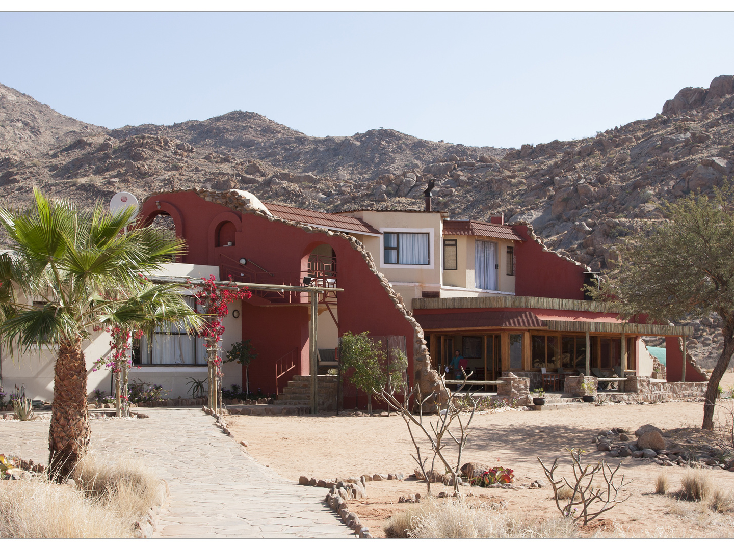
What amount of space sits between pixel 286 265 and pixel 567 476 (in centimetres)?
1338

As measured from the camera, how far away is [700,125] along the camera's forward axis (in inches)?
2098

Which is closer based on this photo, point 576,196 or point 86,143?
point 576,196

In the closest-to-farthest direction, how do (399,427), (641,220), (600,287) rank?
(399,427), (600,287), (641,220)

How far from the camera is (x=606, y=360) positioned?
28.2 metres

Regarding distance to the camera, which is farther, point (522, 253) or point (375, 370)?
point (522, 253)

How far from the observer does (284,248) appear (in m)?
22.9

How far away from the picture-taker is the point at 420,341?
20.0 meters

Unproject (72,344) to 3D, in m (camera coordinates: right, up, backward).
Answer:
(-3.65, -0.86, -8.74)

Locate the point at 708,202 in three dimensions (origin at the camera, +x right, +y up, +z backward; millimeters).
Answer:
(7724, 1645, -16246)

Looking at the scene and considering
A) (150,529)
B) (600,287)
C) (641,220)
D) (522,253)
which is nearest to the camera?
(150,529)

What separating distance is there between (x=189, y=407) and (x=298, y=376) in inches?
147

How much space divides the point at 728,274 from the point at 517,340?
34.1 ft

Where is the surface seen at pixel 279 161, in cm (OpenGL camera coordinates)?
(-969, 1262, -7844)

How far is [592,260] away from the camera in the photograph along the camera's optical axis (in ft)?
136

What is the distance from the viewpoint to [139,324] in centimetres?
918

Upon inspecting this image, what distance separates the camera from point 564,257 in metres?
29.1

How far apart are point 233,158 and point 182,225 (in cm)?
4326

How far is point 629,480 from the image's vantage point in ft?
36.1

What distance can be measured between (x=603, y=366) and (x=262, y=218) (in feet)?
47.9

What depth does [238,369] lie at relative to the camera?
74.8 feet

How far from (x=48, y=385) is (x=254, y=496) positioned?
38.5 ft
